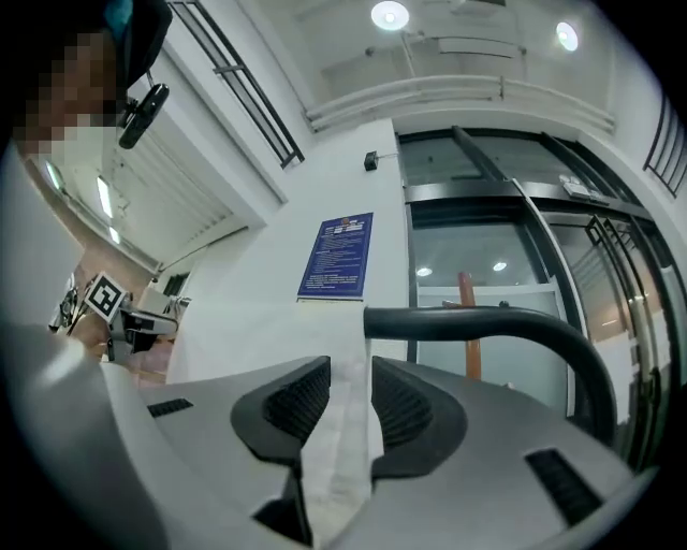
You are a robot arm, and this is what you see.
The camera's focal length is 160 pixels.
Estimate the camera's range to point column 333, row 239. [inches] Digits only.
31.3

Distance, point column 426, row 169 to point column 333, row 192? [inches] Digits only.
53.5

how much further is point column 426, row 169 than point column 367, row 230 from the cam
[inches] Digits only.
34.3

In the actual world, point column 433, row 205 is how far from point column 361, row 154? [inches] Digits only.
32.5

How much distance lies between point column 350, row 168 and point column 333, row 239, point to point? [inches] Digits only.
32.4

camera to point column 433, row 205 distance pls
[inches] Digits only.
42.1

